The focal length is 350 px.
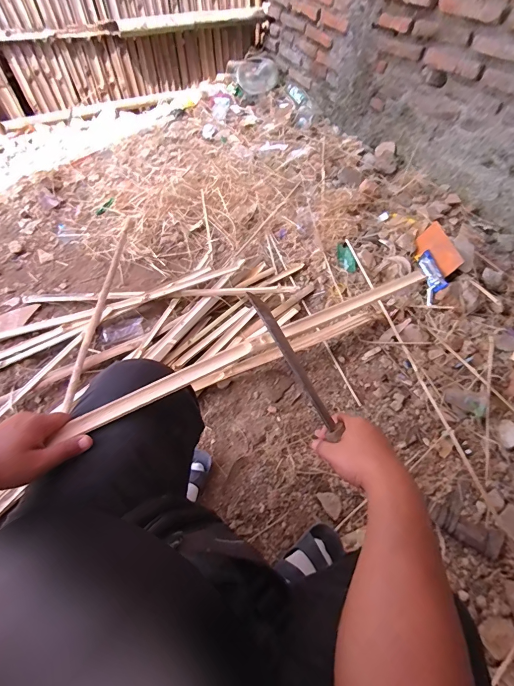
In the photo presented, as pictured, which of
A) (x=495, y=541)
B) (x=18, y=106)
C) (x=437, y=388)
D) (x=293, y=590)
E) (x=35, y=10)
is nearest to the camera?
(x=293, y=590)

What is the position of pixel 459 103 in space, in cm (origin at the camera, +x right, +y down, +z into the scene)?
(72.5, -85.8, 125.4)

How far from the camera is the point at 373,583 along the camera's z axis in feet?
1.079

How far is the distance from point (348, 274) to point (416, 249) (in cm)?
25.0

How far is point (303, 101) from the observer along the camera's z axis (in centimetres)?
173.8

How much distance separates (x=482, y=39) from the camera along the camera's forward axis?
112.5cm

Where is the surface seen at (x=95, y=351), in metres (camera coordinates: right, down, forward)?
(-0.456, 0.024, 0.985)

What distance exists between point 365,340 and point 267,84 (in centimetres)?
162.8

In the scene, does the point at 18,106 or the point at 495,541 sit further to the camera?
the point at 18,106

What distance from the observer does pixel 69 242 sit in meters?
1.311

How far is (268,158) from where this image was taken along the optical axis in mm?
1512

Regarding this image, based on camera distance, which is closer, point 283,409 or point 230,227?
point 283,409

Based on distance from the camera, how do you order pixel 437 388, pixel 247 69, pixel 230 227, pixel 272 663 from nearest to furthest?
pixel 272 663, pixel 437 388, pixel 230 227, pixel 247 69

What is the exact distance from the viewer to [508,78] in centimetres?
112.4

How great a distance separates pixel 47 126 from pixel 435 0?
1663 mm

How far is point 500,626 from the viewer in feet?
2.169

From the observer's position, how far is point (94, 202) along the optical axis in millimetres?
1453

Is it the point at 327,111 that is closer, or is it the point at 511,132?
the point at 511,132

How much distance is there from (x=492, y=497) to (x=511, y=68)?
129.0cm

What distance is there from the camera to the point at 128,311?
1068mm

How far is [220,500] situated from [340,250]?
0.850 meters

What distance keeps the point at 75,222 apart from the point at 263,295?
83.1 cm

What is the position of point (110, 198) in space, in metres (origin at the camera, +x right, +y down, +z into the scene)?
(-0.592, -0.582, 1.412)
